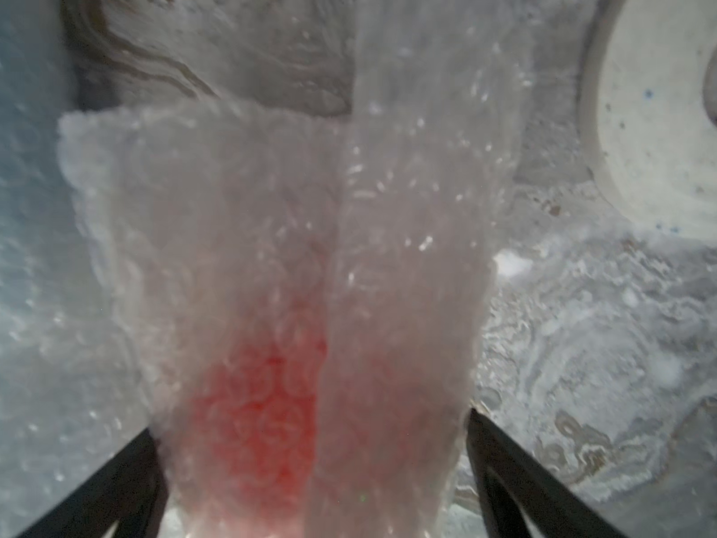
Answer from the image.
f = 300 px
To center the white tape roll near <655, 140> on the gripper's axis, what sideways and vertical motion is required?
Right by 0.137 m, up by 0.075 m.
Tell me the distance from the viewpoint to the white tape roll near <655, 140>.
0.128 m.
